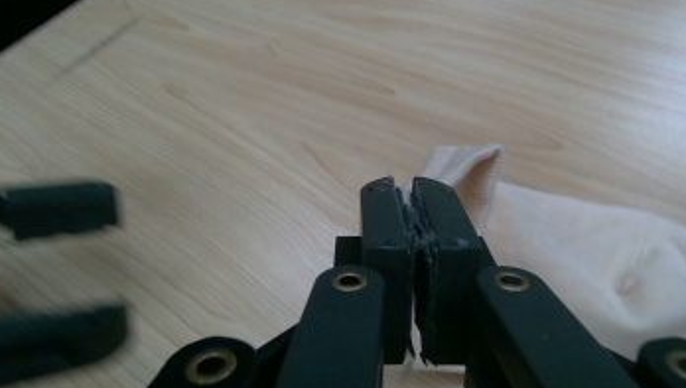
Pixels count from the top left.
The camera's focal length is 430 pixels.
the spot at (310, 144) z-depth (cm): 24.2
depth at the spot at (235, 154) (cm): 24.8
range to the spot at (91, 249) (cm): 22.9
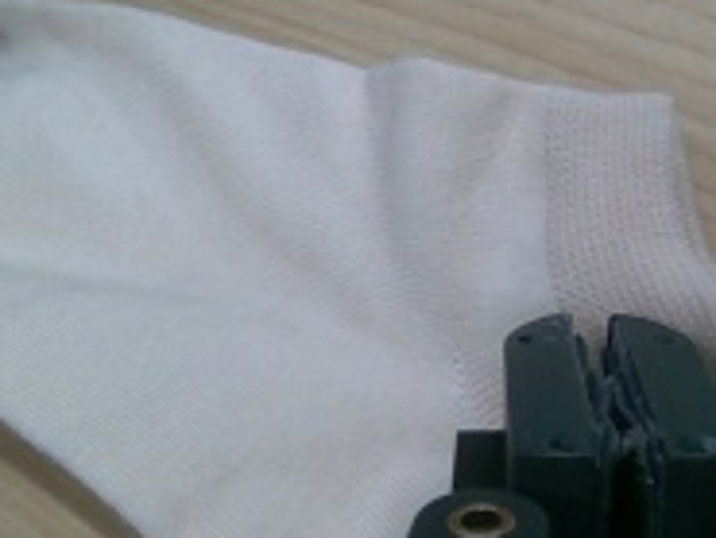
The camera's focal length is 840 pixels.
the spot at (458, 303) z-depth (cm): 10.5
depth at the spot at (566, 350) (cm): 8.8
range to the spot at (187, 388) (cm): 11.5
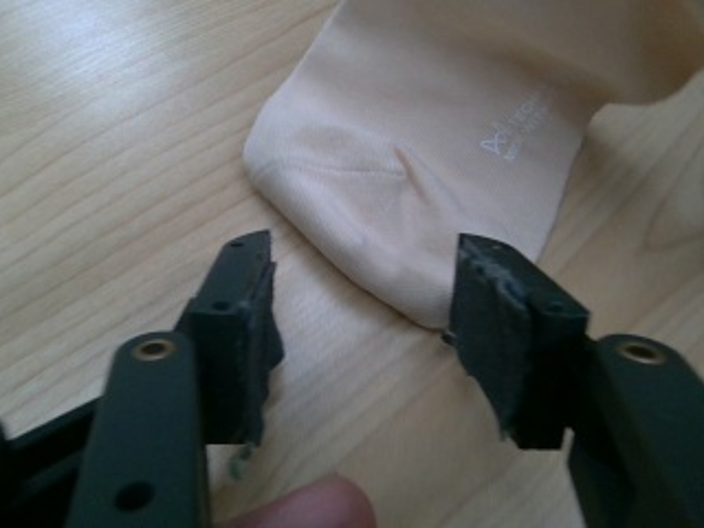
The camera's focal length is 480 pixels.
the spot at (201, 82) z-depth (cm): 14.3
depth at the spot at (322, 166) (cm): 11.2
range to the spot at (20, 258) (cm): 10.8
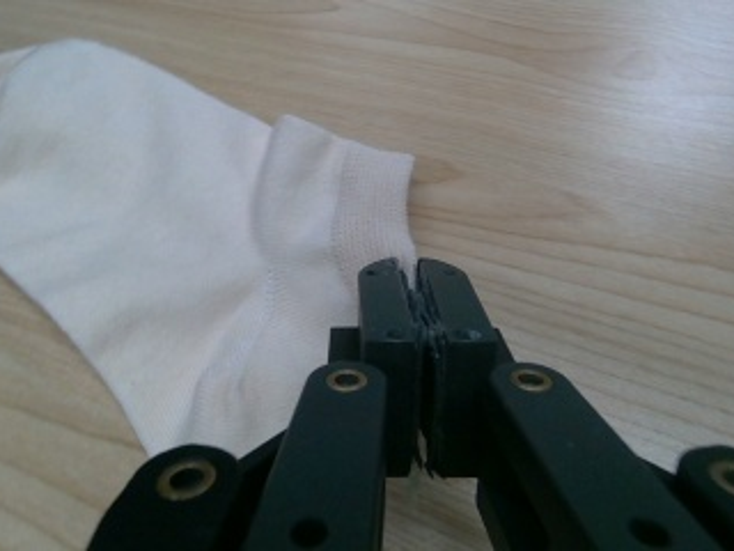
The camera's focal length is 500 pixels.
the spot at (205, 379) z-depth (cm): 9.7
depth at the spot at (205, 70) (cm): 17.5
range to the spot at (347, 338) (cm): 8.7
